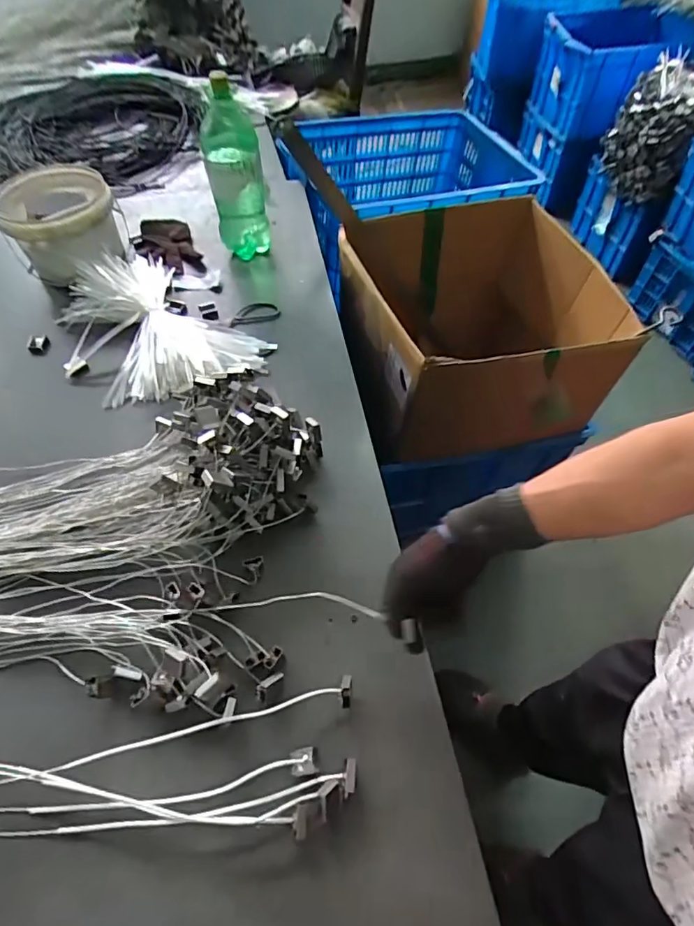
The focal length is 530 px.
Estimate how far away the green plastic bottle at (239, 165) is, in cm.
104.4
